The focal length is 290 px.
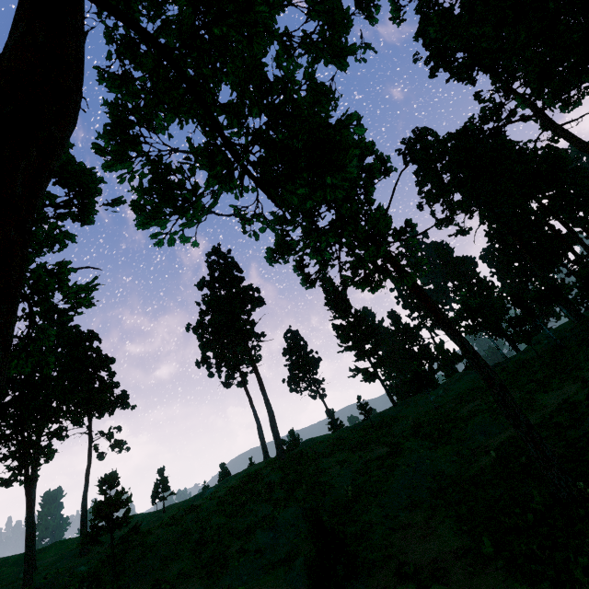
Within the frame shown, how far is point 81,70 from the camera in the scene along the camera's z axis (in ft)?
7.36

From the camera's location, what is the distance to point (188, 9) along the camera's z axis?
531 cm

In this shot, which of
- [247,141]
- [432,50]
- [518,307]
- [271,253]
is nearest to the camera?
[247,141]

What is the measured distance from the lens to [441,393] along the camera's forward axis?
3825cm

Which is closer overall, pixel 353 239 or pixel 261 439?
pixel 353 239

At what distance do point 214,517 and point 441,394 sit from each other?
29637 mm

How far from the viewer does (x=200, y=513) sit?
25.3 m

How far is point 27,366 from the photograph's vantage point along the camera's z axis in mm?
7551

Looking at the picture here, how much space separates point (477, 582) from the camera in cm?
852

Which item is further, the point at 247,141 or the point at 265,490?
the point at 265,490

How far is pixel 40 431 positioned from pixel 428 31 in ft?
211

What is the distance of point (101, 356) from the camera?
1448 inches

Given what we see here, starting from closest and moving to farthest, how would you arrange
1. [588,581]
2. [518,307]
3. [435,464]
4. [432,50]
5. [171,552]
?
[588,581]
[435,464]
[171,552]
[518,307]
[432,50]

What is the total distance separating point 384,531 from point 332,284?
12.3 meters

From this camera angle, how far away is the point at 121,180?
3916 millimetres

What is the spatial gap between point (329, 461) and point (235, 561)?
11.4 metres

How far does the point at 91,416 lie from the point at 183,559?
798 inches

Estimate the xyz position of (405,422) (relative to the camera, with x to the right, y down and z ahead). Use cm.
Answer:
(1058, 1225, 2809)

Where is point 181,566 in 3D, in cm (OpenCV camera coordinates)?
(-706, 1703, 1844)

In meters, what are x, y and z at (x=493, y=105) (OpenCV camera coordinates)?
(20.28, -19.25, 29.97)

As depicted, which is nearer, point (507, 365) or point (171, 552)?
point (171, 552)

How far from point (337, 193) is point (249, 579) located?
18.3 meters

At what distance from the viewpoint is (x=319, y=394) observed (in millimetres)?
53062
